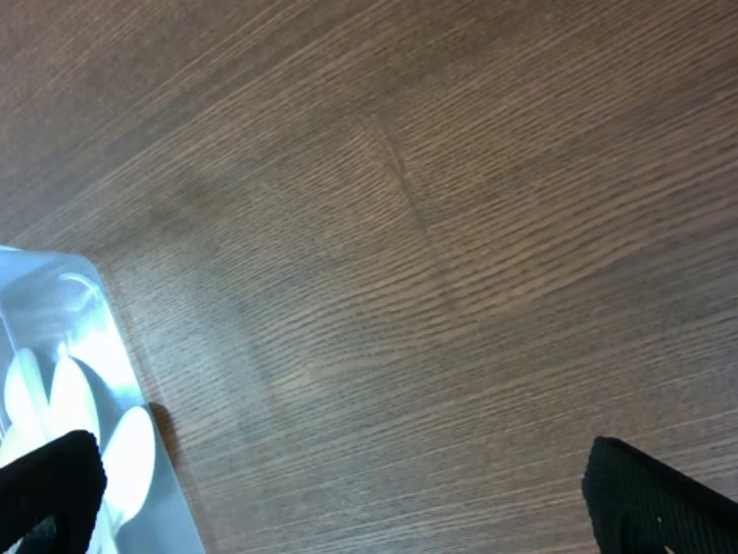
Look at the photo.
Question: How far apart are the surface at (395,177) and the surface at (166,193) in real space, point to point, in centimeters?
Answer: 11.9

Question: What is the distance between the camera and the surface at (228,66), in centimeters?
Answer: 23.8

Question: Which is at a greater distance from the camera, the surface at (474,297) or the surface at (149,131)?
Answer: surface at (149,131)

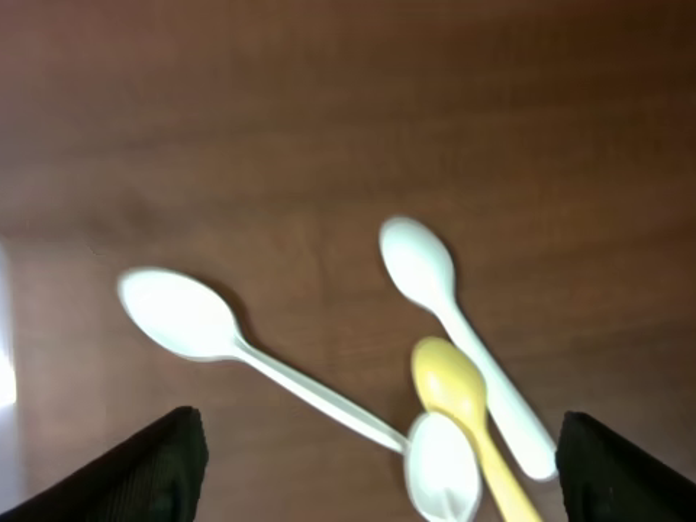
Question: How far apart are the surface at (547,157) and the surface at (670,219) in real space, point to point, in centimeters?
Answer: 8.1

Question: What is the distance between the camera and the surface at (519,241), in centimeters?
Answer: 26.1

